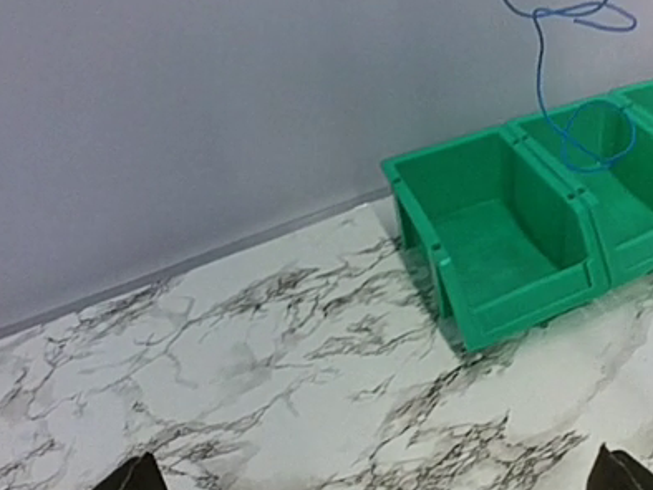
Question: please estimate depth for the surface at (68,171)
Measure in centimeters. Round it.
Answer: It's about 49 centimeters away.

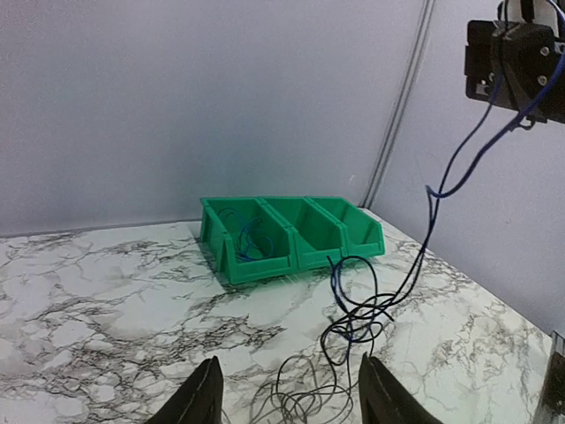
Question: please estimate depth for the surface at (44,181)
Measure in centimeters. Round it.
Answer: It's about 41 centimeters away.

